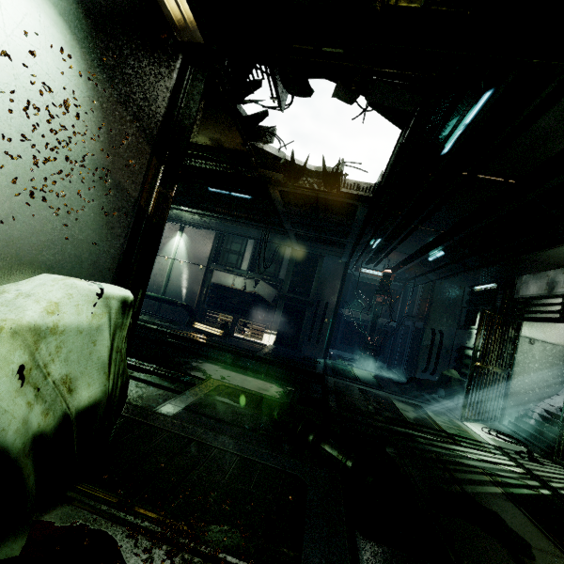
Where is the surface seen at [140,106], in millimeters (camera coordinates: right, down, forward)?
(-1130, -1400, 2388)

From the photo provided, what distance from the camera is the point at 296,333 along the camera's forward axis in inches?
506

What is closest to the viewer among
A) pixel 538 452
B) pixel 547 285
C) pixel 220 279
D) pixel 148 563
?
pixel 148 563

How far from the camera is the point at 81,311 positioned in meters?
1.48

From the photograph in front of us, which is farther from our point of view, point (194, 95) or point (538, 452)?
point (538, 452)

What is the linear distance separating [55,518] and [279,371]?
27.1 ft

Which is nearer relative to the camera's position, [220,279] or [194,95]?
[194,95]

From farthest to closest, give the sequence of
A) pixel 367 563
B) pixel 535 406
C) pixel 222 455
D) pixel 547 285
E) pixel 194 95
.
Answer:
pixel 535 406 > pixel 547 285 > pixel 194 95 > pixel 367 563 > pixel 222 455

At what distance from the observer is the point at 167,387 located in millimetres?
5168

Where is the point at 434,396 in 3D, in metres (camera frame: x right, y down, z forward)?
(5.30, 3.96, 10.49)

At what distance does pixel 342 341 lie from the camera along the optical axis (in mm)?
16229

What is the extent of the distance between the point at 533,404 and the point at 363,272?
885 centimetres

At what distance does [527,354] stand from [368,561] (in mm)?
8962

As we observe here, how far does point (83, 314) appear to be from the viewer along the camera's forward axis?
4.88 feet

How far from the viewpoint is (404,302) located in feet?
52.8

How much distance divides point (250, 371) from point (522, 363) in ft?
25.9

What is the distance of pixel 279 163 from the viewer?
5.77 meters

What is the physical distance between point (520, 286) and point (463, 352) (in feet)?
11.7

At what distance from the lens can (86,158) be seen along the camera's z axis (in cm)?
203

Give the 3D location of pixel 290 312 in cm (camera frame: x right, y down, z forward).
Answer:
(38, 130, 1297)

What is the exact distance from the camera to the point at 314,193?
6.41 metres

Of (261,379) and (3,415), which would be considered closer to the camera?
(3,415)

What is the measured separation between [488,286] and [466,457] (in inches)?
283
